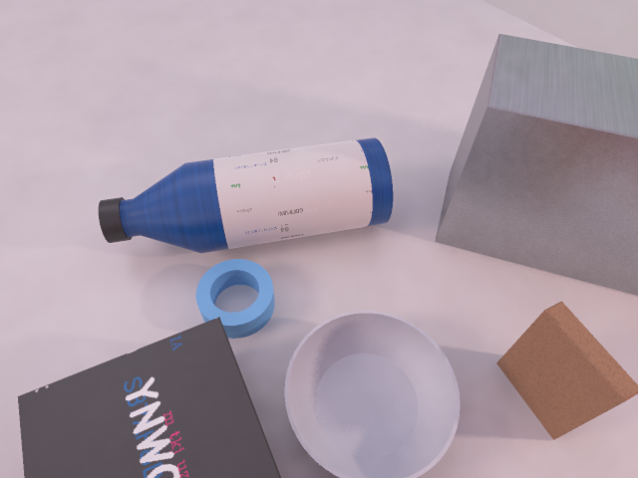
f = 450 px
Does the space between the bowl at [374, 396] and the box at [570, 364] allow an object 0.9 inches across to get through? yes
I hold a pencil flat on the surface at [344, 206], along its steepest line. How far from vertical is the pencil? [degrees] 22
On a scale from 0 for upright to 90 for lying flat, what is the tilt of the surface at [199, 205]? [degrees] 50
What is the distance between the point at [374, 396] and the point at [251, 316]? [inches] 3.5
